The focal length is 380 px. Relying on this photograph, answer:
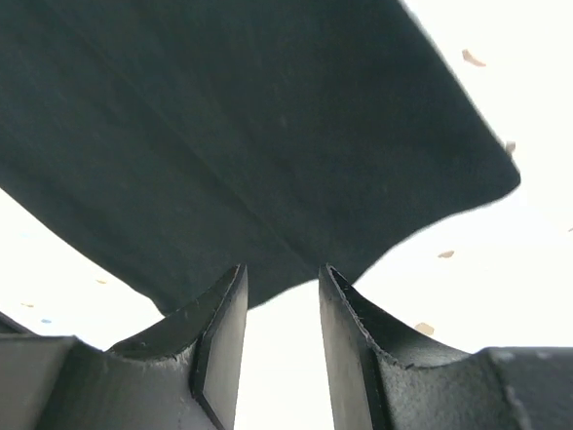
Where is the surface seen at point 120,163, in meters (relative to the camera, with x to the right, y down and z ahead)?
(-0.095, -0.030, 0.219)

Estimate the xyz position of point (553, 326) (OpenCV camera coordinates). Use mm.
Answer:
(161, 67, 226)

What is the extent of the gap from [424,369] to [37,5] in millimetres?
218

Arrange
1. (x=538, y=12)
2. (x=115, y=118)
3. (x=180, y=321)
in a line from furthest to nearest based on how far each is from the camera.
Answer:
1. (x=115, y=118)
2. (x=538, y=12)
3. (x=180, y=321)

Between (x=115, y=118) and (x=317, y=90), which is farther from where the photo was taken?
(x=115, y=118)

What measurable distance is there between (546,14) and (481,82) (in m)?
0.030

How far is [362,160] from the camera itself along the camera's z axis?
0.621ft

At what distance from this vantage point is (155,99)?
7.58 inches

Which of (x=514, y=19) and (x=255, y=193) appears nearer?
(x=514, y=19)

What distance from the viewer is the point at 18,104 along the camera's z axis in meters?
0.210

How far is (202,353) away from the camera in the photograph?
71mm

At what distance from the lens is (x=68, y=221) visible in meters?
0.255

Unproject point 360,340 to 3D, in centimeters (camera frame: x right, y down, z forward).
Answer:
(1.5, 2.5, 7.6)

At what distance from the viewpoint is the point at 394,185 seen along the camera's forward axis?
0.636 feet

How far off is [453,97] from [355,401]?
13.9 cm

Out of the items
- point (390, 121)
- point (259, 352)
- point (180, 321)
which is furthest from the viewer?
point (259, 352)

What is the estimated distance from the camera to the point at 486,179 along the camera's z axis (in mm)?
183

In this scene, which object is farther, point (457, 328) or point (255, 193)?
point (457, 328)

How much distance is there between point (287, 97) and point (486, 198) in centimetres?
10.8

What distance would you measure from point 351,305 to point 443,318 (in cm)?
16.9

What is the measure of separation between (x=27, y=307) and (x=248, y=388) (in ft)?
0.680

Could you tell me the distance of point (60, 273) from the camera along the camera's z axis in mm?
292

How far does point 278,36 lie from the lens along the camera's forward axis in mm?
164
